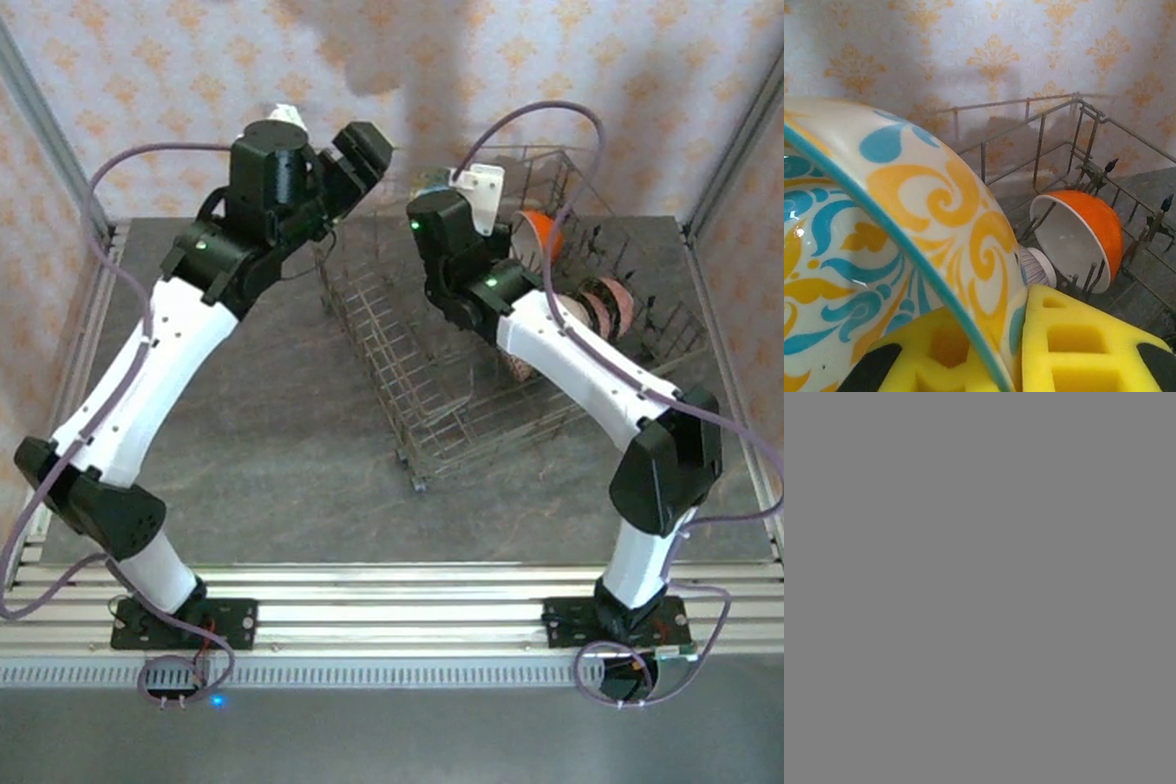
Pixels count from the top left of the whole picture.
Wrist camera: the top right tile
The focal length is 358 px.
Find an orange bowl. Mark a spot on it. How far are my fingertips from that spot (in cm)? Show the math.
Where the fingertips would meet: at (1018, 304), depth ≈ 9.3 cm
Orange bowl: at (1082, 238), depth ≈ 38.5 cm
Ahead = object depth - fingertip depth = 38.5 - 9.3 = 29.2 cm
Right of the fingertips ≈ 7.0 cm
Down from the fingertips ≈ 3.8 cm
Straight-line distance = √(ahead² + right² + down²) = √(29.2² + 7.0² + 3.8²) = 30.3 cm
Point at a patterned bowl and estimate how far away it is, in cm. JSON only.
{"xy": [832, 229], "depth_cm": 13.0}
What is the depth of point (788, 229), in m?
0.124
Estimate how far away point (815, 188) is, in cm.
12.3
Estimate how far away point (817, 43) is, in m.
0.331
